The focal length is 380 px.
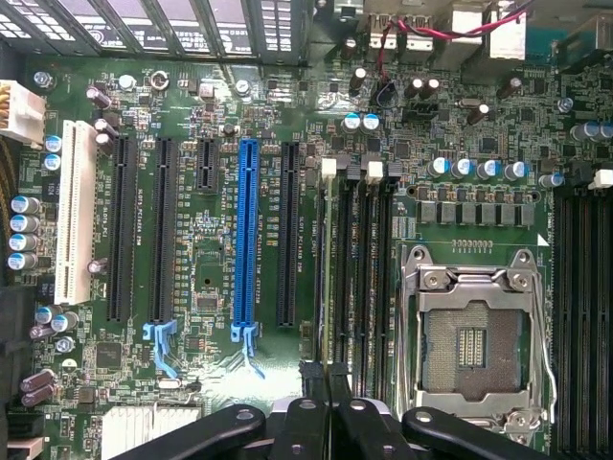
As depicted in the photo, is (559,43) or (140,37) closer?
(140,37)

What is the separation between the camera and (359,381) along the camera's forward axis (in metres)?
0.189

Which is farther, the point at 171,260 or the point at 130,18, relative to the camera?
the point at 171,260

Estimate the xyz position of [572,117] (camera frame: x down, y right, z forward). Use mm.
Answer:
(-63, 144, 201)

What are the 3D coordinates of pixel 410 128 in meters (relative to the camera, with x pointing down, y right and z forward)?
(-0.055, 0.055, 0.196)

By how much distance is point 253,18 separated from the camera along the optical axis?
0.156 meters

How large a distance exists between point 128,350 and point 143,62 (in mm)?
146

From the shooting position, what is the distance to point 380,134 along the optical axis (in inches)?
7.70

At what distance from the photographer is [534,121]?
0.200 meters

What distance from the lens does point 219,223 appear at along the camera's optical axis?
0.626 feet

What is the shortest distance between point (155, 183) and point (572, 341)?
0.229m

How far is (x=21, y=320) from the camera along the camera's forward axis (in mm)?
173

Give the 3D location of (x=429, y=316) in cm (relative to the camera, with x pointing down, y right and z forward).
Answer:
(4.2, 6.3, 19.0)

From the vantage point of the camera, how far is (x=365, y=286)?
19.0cm

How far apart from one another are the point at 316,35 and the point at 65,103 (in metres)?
0.131

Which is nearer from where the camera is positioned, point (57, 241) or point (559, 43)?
point (57, 241)

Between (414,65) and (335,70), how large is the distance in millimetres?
41

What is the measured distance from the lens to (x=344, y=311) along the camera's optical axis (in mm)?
190

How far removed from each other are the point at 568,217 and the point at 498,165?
0.047 m

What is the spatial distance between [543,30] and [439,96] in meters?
0.058

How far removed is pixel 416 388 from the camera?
0.188m
